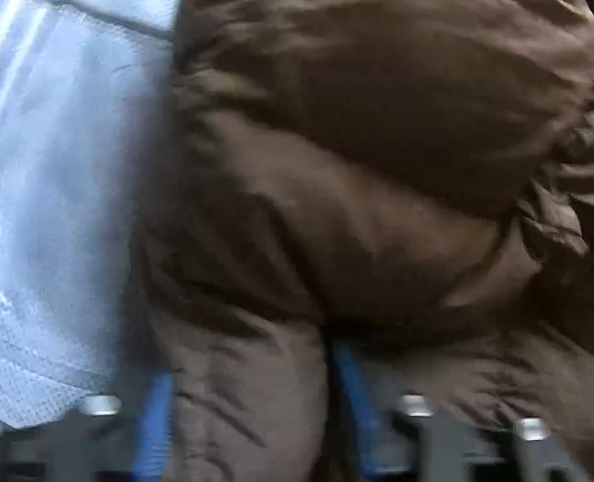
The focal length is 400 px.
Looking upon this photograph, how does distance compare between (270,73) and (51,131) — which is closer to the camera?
(270,73)

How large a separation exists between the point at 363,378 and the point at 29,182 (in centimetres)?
11.5

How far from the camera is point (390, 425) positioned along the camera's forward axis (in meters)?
0.07

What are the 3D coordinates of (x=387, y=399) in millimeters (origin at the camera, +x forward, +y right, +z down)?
(80, 20, 34)

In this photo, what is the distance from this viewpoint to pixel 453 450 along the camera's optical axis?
6.3cm

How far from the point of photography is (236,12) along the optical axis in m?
0.08

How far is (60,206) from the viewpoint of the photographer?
4.40 inches

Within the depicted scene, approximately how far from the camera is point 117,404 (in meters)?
0.07

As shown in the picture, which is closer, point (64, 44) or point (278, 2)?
point (278, 2)

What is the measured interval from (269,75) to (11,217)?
0.10 metres

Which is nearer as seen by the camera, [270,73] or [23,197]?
[270,73]

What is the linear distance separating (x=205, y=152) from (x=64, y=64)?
3.04 inches

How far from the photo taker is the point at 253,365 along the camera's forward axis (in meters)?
0.09

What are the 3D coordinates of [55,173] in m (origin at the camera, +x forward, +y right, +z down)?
(0.111, -0.077, -0.022)

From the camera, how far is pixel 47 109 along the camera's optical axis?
4.25 inches

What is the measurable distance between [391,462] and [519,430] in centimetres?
2.9

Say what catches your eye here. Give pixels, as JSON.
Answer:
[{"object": "brown puffer jacket", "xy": [387, 141]}]

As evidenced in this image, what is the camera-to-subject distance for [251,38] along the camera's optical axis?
0.07 metres
